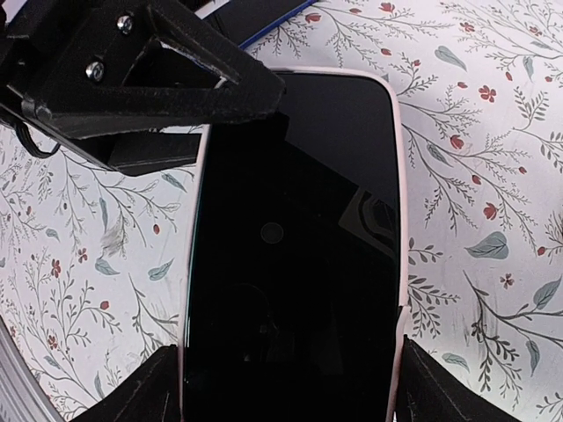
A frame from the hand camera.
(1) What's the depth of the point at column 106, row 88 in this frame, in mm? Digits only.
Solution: 81
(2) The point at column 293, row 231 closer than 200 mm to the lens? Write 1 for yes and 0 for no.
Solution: 1
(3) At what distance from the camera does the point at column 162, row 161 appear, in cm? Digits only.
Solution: 12.1
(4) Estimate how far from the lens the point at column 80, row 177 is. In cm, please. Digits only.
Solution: 25.6
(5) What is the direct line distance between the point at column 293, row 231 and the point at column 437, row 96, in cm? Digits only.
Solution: 18.5
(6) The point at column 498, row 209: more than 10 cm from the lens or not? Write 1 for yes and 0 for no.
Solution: 1
